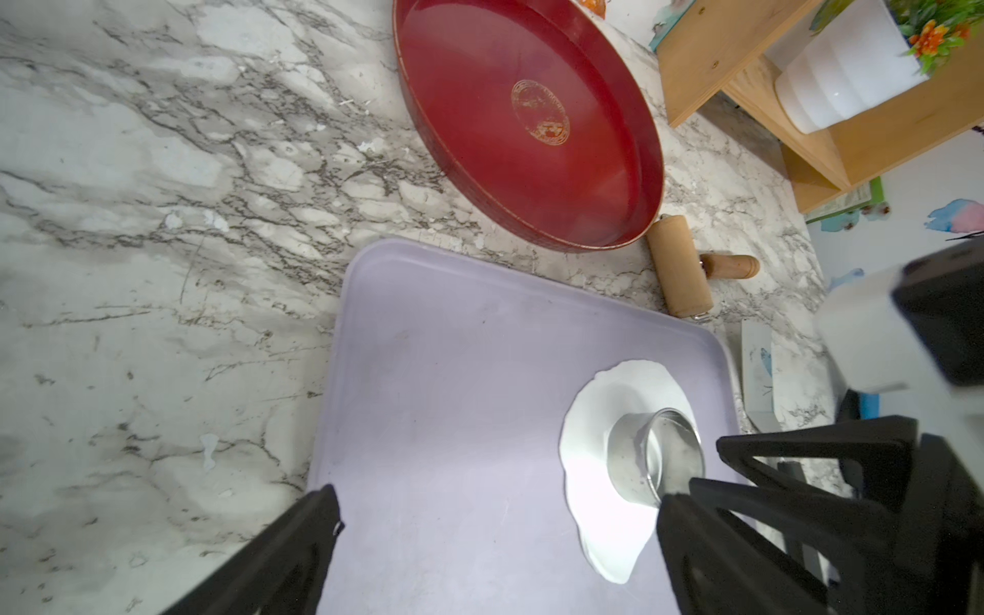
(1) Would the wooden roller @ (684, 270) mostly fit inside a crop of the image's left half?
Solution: No
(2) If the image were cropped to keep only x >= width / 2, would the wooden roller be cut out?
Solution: No
